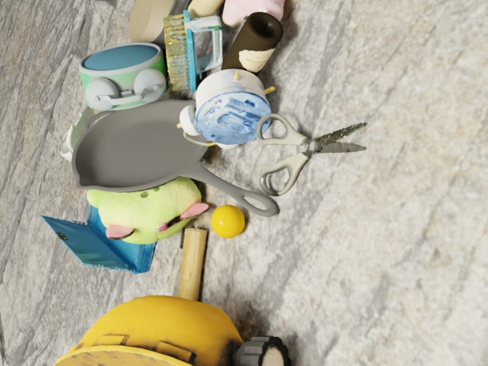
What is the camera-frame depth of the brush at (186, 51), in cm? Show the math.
Opposite edges: (187, 11), (187, 91)
Real size across the line of sight ≈ 10.8 cm
Apparent size = 91 - 11 = 80 px
Focal length ≈ 740 px
Distance from the camera = focal length * real size / apparent size = 740 * 10.8 / 80 = 99.9 cm
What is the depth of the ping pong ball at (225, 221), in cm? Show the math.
Opposite edges: (210, 221), (245, 221)
Real size across the line of sight ≈ 4.2 cm
Apparent size = 245 - 210 = 35 px
Distance from the camera = focal length * real size / apparent size = 740 * 4.2 / 35 = 88.8 cm
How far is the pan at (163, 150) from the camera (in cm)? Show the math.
Opposite edges: (73, 169), (275, 200)
Real size across the line of sight ≈ 26.1 cm
Apparent size = sqrt((275 - 73)^2 + (200 - 169)^2) = 204 px
Distance from the camera = focal length * real size / apparent size = 740 * 26.1 / 204 = 94.7 cm
